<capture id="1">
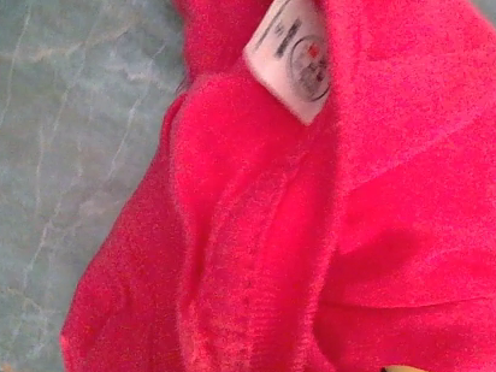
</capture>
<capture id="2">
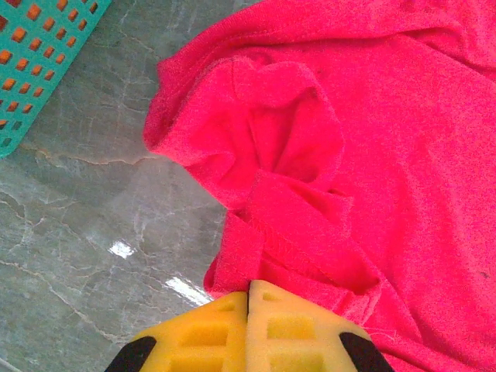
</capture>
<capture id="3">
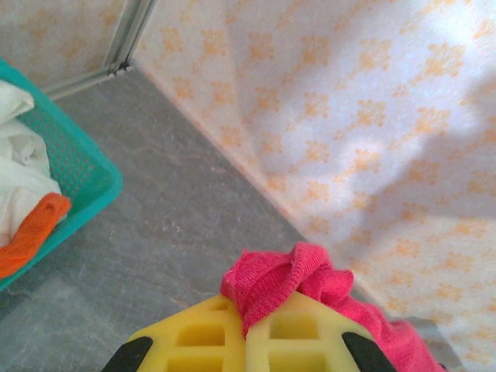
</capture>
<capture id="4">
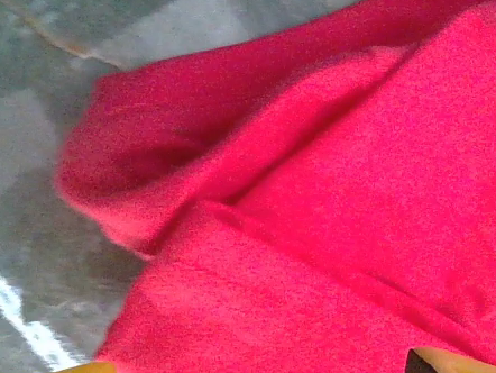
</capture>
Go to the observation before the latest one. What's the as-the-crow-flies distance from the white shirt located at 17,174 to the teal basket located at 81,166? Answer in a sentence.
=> Taking depth into account, the white shirt located at 17,174 and the teal basket located at 81,166 are 72 mm apart.
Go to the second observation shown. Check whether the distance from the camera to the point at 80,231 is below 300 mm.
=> Yep.
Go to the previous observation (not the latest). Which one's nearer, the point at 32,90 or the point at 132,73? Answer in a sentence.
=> Of the point at 32,90 and the point at 132,73, the shallower in depth is the point at 32,90.
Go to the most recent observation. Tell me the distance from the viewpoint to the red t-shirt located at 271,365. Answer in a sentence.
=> The estimated depth of the red t-shirt located at 271,365 from the camera is 122 mm.
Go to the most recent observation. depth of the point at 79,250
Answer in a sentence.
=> Looking through the camera, the point at 79,250 is about 122 mm away.
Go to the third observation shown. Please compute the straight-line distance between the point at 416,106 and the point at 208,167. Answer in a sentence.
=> Measured in 3D, the distance from the point at 416,106 to the point at 208,167 is 391 mm.
